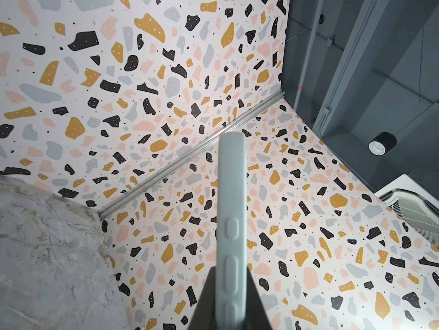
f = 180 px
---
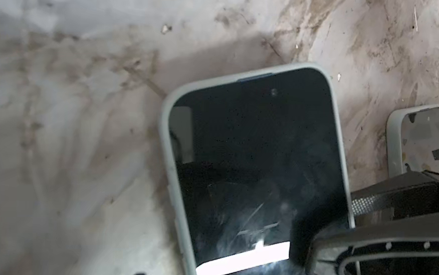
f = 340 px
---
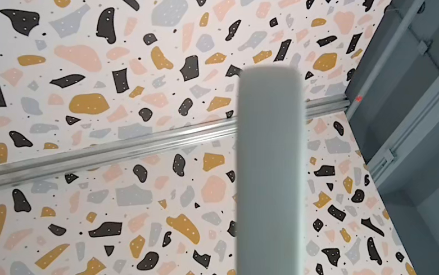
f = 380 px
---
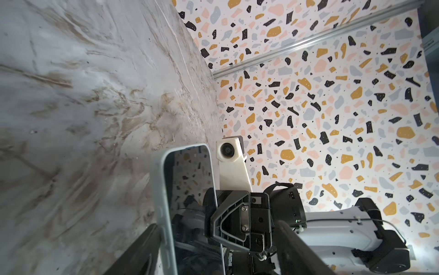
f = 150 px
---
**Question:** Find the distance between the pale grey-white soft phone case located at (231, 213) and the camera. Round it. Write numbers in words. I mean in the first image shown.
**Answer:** Six centimetres

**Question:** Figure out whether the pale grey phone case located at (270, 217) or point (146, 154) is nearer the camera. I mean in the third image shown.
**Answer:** The pale grey phone case located at (270, 217)

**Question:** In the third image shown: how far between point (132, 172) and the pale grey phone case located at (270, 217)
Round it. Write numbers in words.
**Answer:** Seventy-seven centimetres

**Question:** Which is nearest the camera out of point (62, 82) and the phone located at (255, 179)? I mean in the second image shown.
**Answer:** Point (62, 82)

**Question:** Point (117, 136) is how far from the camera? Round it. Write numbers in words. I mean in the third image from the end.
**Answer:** Twelve centimetres

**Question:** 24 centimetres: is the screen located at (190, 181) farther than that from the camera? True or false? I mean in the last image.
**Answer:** False

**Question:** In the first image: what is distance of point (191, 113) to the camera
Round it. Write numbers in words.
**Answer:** Sixty-eight centimetres

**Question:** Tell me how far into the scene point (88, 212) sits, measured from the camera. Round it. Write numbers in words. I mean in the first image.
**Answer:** Sixty-eight centimetres

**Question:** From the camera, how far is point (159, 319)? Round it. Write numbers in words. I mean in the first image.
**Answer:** Sixty centimetres

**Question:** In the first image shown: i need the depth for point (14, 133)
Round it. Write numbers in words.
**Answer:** Forty-five centimetres

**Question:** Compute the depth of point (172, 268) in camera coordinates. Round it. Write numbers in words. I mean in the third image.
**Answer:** Seventy-two centimetres

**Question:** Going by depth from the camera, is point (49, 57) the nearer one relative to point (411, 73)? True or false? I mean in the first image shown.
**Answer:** True

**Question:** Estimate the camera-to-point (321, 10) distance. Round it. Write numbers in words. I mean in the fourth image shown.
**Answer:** Sixty-three centimetres

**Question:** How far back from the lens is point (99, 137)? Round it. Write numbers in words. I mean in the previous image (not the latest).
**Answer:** Seventy-seven centimetres

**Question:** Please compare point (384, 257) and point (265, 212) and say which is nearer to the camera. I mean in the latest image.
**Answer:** Point (265, 212)

